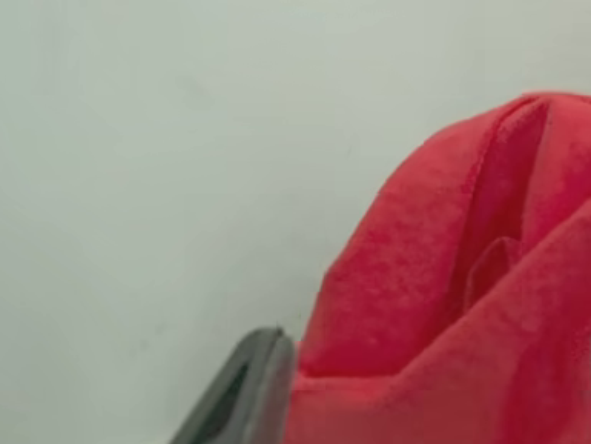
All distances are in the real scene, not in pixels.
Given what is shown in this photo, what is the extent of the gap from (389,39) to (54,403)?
472mm

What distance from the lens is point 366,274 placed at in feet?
0.653

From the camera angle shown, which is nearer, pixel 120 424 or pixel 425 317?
pixel 425 317

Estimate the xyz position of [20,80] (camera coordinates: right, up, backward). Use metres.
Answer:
(-0.192, 0.099, -0.579)

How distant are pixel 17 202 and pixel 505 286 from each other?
50.8 centimetres

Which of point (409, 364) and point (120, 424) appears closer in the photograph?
point (409, 364)

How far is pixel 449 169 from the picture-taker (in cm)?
19.3

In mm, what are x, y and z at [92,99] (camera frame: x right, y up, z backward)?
(-151, 92, -614)

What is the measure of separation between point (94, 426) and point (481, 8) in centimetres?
59.9

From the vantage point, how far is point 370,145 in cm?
81.7

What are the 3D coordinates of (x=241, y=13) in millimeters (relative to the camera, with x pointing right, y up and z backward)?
(-42, 176, -668)

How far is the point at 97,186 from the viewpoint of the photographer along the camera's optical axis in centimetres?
64.1

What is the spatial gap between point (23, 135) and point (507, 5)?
559 mm

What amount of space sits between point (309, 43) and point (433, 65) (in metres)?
0.177

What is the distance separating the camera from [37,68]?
1.909ft

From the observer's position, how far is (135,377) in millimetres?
728

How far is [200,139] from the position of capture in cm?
68.5

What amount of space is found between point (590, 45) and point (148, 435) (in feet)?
2.485

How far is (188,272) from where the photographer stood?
0.725m

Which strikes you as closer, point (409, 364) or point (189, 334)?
point (409, 364)

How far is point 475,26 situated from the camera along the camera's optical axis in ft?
2.783
